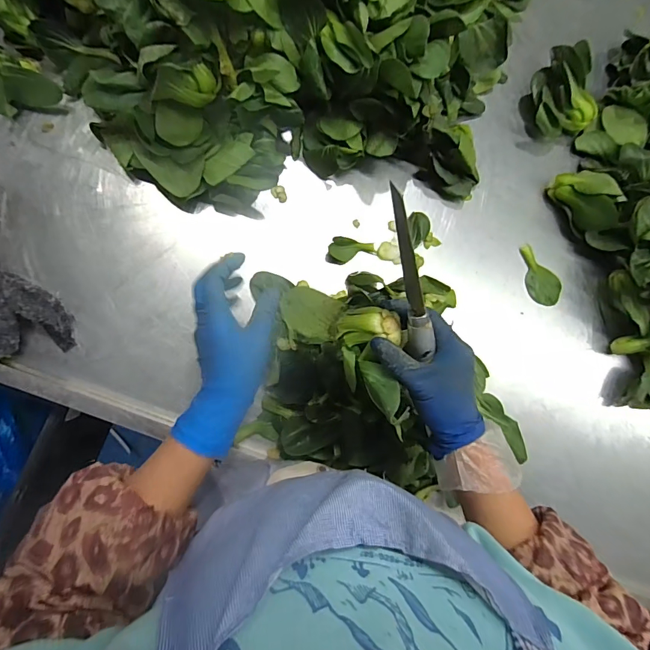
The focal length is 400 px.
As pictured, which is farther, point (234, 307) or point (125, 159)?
point (125, 159)

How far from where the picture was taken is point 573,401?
564mm

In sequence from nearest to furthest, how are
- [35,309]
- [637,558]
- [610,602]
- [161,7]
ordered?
[610,602]
[161,7]
[35,309]
[637,558]

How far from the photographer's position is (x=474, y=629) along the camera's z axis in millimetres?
221

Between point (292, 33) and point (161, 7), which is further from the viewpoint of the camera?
point (292, 33)

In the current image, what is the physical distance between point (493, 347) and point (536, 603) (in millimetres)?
335

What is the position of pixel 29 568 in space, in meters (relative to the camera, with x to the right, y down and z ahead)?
(-0.211, 0.173, 0.287)

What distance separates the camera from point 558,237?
22.64 inches

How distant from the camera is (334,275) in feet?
1.747

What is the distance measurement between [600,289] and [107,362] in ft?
2.159

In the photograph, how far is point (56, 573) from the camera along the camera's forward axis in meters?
0.281

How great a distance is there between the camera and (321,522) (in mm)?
241

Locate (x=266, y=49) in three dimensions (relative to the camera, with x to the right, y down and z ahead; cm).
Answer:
(-6.7, -31.7, 45.7)

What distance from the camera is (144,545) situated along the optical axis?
298mm

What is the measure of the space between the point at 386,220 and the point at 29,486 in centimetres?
55.3

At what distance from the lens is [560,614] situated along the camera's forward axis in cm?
26.5

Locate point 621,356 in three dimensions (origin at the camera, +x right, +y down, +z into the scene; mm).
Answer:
(415, 43, 574)

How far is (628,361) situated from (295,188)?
1.699 feet

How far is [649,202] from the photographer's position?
0.513 meters

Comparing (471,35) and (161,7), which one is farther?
(471,35)

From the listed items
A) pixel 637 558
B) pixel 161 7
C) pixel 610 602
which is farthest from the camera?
pixel 637 558

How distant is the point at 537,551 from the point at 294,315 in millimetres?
328

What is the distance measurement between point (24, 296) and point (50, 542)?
11.17 inches
